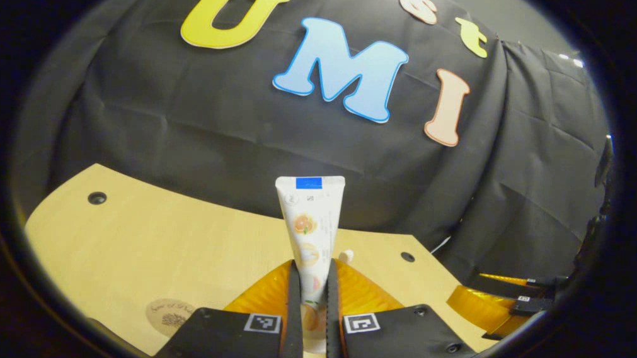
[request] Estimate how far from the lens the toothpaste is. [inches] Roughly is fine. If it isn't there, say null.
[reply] 4 inches
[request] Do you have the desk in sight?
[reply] Yep
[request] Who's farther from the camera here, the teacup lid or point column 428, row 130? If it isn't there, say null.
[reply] null
